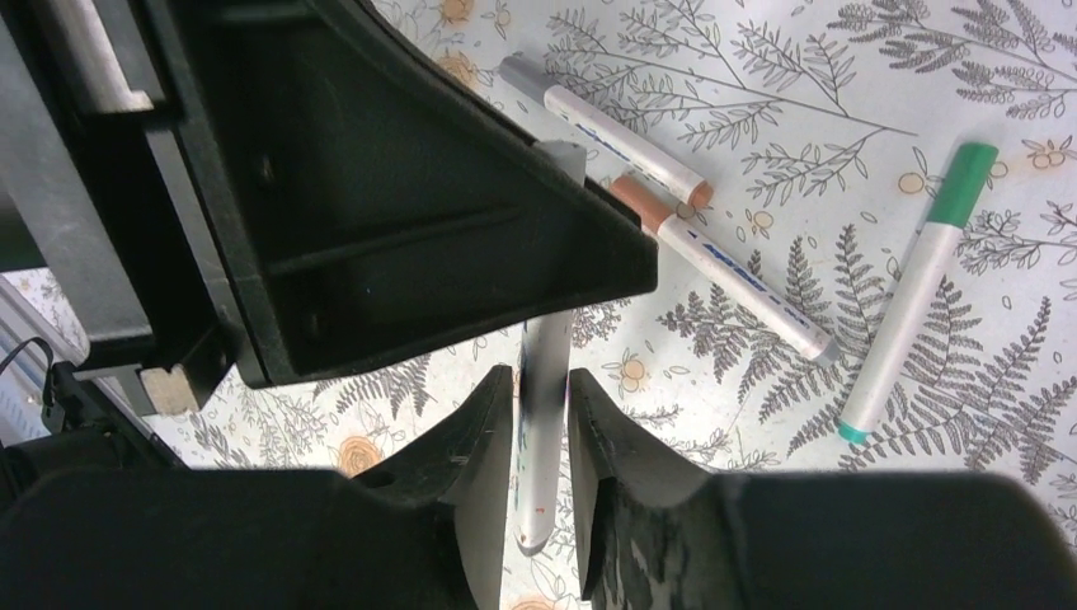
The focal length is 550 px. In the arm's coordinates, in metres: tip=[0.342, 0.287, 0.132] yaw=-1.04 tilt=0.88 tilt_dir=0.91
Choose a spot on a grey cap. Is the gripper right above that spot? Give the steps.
Grey cap: pixel (517, 70)
Where the gripper would land: (540, 378)
Offset right in the picture ~ -0.069 m
Offset up in the picture ~ 0.130 m
Picture right, in the arm's axes = (cos(yaw), sin(yaw)) = (cos(-1.04), sin(-1.04)) = (0.506, -0.862)
Picture up, in the arm's axes = (-sin(yaw), cos(yaw)) = (0.862, 0.506)
Move = offset right * picture right + offset up * picture up = -0.069 * (0.506, -0.862) + 0.130 * (0.862, 0.506) = (0.077, 0.125) m
New position = tip + move = (0.342, 0.287) + (0.077, 0.125) = (0.419, 0.412) m
Length of the move = sqrt(0.077**2 + 0.125**2) = 0.147 m
Lined up (within 0.02 m)? 0.147 >= 0.02, so no
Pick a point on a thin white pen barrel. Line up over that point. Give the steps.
Thin white pen barrel: pixel (940, 235)
Where the gripper would land: (540, 378)
Offset right in the picture ~ 0.111 m
Offset up in the picture ~ 0.041 m
Picture right, in the arm's axes = (cos(yaw), sin(yaw)) = (cos(-1.04), sin(-1.04)) = (0.506, -0.862)
Picture up, in the arm's axes = (-sin(yaw), cos(yaw)) = (0.862, 0.506)
Move = offset right * picture right + offset up * picture up = 0.111 * (0.506, -0.862) + 0.041 * (0.862, 0.506) = (0.092, -0.075) m
New position = tip + move = (0.342, 0.287) + (0.092, -0.075) = (0.434, 0.212) m
Length of the move = sqrt(0.092**2 + (-0.075)**2) = 0.119 m
Lined up to begin with (within 0.02 m)? 0.119 >= 0.02, so no
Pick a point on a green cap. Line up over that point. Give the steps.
Green cap: pixel (974, 159)
Where the gripper would land: (540, 378)
Offset right in the picture ~ 0.121 m
Offset up in the picture ~ 0.068 m
Picture right, in the arm's axes = (cos(yaw), sin(yaw)) = (cos(-1.04), sin(-1.04)) = (0.506, -0.862)
Picture up, in the arm's axes = (-sin(yaw), cos(yaw)) = (0.862, 0.506)
Move = offset right * picture right + offset up * picture up = 0.121 * (0.506, -0.862) + 0.068 * (0.862, 0.506) = (0.120, -0.070) m
New position = tip + move = (0.342, 0.287) + (0.120, -0.070) = (0.462, 0.217) m
Length of the move = sqrt(0.120**2 + (-0.070)**2) = 0.139 m
Lined up to begin with (within 0.02 m)? 0.139 >= 0.02, so no
